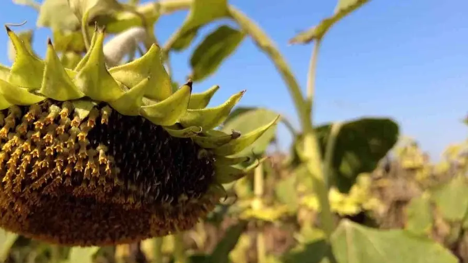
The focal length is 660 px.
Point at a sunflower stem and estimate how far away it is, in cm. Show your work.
Pixel: (301, 108)
Edge pixels: (230, 5), (333, 230)
Span in pixels = √((333 − 230)² + (230 − 5)²) = 247 px
Physical span ≈ 21.6 cm
Distance = focal length × physical span ÷ span in pixels = 660 × 21.6 ÷ 247 = 57.7 cm
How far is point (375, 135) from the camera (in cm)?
66.8
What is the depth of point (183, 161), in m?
0.436
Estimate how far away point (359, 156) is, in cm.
69.8
